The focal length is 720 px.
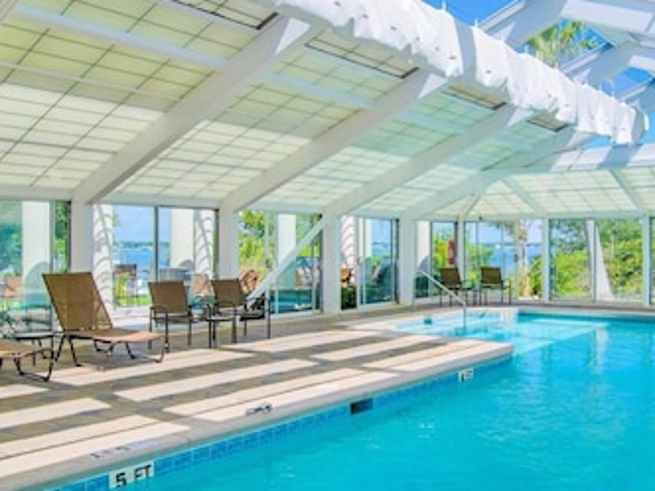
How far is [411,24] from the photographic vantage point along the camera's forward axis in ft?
19.9

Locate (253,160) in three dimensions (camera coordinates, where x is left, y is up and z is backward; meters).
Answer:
(1.24, 1.47, -12.91)

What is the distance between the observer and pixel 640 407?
7572 mm

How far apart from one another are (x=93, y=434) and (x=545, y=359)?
7062 mm

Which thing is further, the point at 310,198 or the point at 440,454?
the point at 310,198

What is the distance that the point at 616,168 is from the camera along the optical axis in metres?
15.2

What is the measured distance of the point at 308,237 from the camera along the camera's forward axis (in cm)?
1537

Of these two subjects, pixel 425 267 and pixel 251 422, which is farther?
pixel 425 267

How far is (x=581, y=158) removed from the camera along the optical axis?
15.8 m

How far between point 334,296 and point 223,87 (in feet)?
23.2

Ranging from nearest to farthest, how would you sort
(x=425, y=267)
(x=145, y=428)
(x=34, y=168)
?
(x=145, y=428)
(x=34, y=168)
(x=425, y=267)

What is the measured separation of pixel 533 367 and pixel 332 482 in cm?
527

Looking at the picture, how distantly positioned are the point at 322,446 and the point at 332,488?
104 cm

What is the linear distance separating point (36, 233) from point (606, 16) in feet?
28.9

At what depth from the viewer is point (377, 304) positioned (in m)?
17.5

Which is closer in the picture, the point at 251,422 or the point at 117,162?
the point at 251,422

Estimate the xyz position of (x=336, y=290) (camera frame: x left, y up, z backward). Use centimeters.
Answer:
(-24, -100, -1591)

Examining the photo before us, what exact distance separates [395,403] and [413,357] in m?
1.62

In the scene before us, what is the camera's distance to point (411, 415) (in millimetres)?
7655

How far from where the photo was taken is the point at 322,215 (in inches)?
622

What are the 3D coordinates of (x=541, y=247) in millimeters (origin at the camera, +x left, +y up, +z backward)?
(-5955, -57, -19407)

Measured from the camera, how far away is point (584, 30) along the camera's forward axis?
11.9 m

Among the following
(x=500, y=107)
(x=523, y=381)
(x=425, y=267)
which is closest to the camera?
(x=523, y=381)
